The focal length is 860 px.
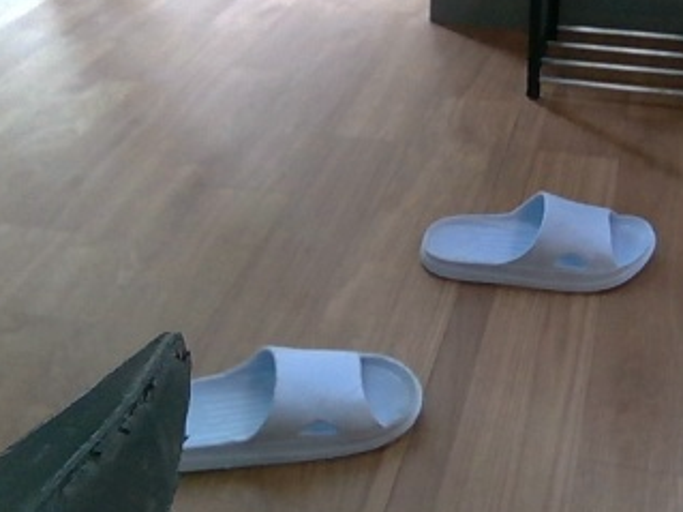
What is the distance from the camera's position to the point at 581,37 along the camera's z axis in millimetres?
1292

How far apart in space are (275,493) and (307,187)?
427 mm

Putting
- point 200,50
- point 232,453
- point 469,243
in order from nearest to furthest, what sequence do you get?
point 232,453 < point 469,243 < point 200,50

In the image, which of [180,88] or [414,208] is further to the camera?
[180,88]

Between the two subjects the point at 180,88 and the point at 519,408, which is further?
the point at 180,88

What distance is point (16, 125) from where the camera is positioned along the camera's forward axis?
47.73 inches

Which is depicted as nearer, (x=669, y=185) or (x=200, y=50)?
(x=669, y=185)

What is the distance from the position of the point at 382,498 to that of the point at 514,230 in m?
0.331

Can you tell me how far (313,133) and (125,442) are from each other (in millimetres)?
1067

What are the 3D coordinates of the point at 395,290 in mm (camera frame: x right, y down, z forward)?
(56, 34, 886)

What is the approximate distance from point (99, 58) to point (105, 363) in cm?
67.1

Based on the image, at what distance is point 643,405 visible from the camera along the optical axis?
0.733 meters

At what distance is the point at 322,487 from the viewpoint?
0.714 m

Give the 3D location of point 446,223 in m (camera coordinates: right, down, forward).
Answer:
(0.114, -0.035, 0.922)

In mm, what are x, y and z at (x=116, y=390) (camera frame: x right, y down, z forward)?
(-22, 13, 91)

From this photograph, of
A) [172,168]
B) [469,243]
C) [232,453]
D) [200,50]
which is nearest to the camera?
[232,453]

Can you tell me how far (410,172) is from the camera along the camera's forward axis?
1052 millimetres

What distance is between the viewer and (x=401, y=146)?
109.9 cm

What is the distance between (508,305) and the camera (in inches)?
33.56

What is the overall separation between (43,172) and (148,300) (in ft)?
1.001

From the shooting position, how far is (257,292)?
0.904 meters

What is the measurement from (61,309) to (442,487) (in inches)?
17.33

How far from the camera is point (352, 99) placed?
1.208m
